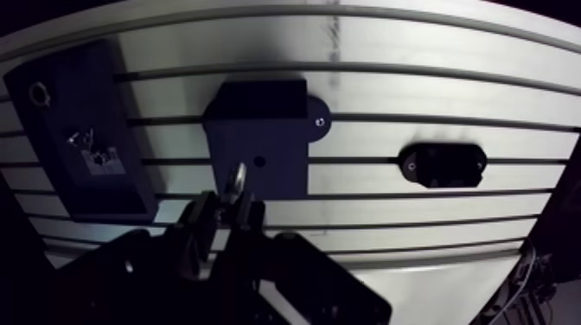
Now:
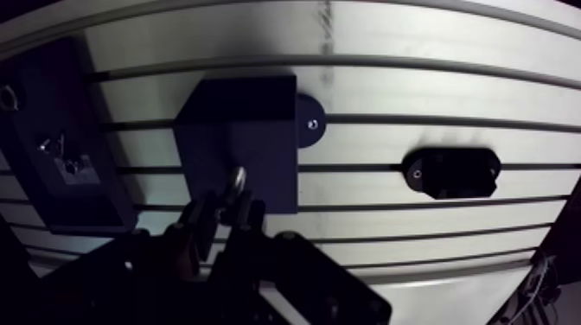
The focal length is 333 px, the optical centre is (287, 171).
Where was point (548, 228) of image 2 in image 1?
[535, 219]
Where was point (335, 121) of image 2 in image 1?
[339, 119]
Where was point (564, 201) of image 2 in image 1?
[549, 194]
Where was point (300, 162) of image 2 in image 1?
[310, 154]
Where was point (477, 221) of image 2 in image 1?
[467, 211]
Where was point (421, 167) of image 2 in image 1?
[415, 160]
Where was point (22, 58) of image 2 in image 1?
[57, 58]
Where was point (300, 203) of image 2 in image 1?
[309, 191]
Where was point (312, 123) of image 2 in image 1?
[319, 121]
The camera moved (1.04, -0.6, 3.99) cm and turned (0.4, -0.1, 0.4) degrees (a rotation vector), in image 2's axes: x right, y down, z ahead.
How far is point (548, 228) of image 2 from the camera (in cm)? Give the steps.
Match in image 1: (535, 219)
Lens distortion: too large to triangulate
Estimated depth ~ 34.9 cm
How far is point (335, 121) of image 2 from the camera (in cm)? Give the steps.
Match in image 1: (339, 119)
Lens distortion: small
With the camera's turn undone = (339, 119) rotated by (-0.4, 0.1, -0.4) degrees = (339, 121)
Disparity in x = 339 - 335 = 4 px, too small to triangulate
Estimated depth ~ 26.9 cm
